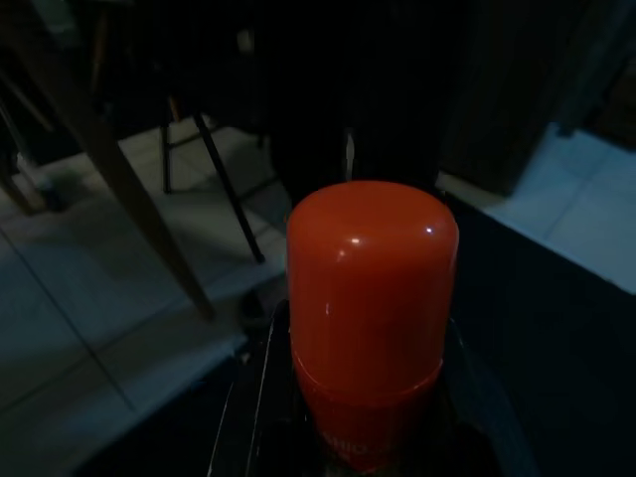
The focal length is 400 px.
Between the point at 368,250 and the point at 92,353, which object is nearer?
the point at 368,250

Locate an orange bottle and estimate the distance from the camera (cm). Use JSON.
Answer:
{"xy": [373, 318], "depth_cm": 5.7}

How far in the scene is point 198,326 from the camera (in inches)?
33.96

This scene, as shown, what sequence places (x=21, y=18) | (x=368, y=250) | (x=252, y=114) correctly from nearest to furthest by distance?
(x=368, y=250), (x=21, y=18), (x=252, y=114)

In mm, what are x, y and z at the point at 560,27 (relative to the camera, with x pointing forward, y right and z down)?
(940, 570, -497)

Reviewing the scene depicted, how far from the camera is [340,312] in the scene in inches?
2.29

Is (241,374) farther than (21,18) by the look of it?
No

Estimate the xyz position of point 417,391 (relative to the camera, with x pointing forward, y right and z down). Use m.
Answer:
(0.062, 0.015, 0.025)

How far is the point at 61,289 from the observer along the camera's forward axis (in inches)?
35.42

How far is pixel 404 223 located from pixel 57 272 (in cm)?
108.6

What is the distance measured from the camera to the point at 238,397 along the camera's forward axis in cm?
6.5

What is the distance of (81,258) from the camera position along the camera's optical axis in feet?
3.138

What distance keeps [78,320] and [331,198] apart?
97.7 centimetres

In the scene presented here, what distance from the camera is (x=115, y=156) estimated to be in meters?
0.561

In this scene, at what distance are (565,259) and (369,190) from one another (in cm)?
121.7

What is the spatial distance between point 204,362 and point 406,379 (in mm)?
836

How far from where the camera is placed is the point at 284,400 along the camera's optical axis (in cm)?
6.3

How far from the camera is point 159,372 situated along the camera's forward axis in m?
0.799
